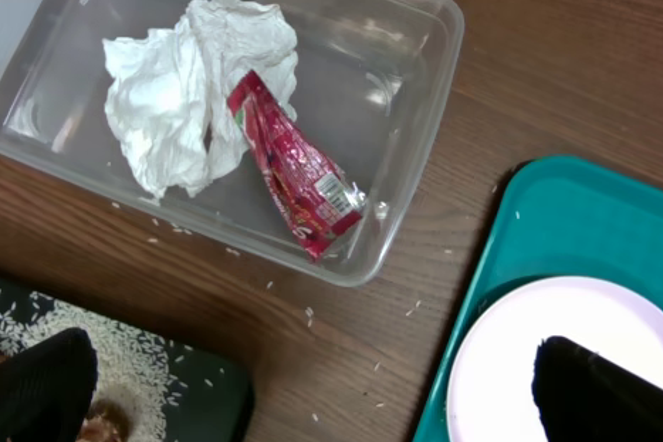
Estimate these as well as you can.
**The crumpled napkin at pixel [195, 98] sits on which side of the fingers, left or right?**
Left.

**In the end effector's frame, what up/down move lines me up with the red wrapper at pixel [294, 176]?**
65 millimetres down.

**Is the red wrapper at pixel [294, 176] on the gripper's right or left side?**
Left.

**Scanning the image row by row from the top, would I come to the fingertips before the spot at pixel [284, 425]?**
Yes.

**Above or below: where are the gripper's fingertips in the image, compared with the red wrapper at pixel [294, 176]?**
Below.

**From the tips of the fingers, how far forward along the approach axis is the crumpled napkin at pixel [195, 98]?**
Roughly 272 millimetres.

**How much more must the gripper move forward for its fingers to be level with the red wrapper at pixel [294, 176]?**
Roughly 235 millimetres.

